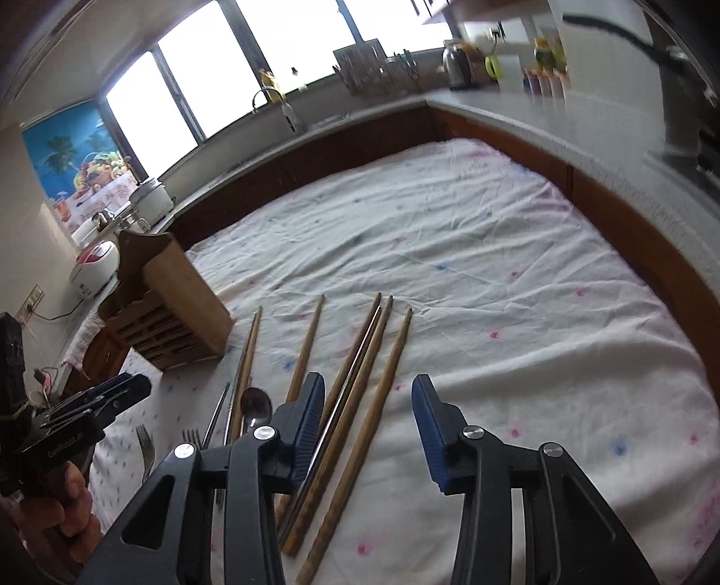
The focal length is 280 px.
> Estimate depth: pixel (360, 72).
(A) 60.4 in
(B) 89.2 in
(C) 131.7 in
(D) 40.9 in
D
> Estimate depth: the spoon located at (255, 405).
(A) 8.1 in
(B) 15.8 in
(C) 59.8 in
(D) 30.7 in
A
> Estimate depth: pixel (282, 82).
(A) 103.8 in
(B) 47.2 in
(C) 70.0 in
B
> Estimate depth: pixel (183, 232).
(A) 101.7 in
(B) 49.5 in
B
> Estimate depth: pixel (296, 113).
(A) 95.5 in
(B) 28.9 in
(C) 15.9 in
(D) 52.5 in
D
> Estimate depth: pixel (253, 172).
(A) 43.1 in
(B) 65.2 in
A
